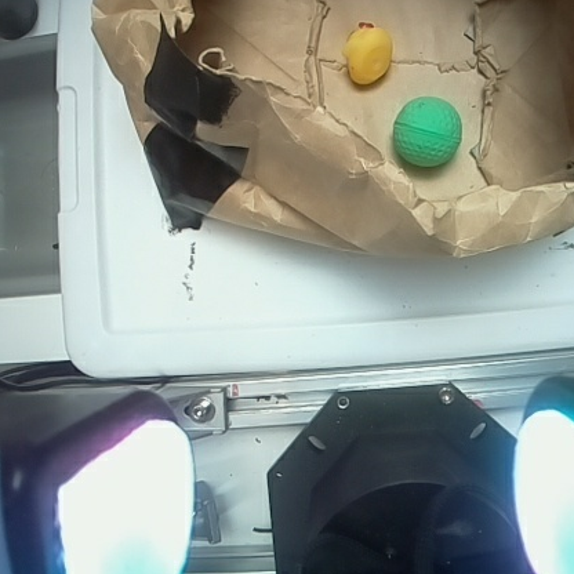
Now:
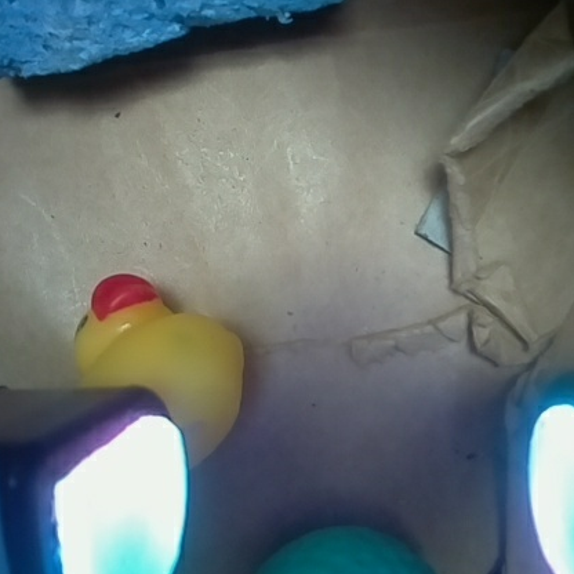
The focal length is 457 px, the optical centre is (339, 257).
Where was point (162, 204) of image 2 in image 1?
[386, 14]
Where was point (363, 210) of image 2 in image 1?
[448, 24]
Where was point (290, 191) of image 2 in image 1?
[426, 15]
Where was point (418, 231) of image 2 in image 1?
[465, 33]
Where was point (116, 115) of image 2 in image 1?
out of view
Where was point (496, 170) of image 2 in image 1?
[493, 16]
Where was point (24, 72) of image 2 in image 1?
out of view
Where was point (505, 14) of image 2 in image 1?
out of view
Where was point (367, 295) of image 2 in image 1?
[445, 50]
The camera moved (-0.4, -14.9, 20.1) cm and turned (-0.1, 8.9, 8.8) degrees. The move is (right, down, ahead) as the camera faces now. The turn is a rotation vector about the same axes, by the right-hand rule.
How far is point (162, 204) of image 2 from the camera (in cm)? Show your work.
Match in image 1: (386, 14)
Lens distortion: too large to triangulate
Depth ~ 9.0 cm
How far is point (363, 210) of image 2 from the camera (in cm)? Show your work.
Match in image 1: (448, 24)
Lens distortion: too large to triangulate
Depth ~ 9.5 cm
